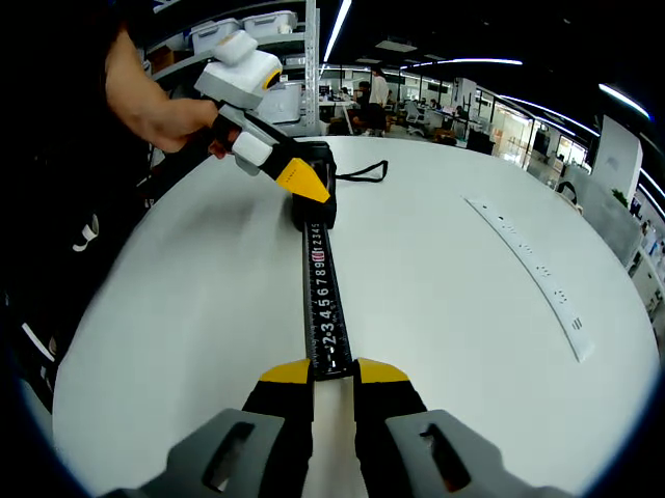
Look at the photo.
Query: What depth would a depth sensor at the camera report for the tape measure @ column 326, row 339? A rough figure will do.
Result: About 12 cm.
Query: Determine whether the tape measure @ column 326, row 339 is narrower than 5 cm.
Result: Yep.
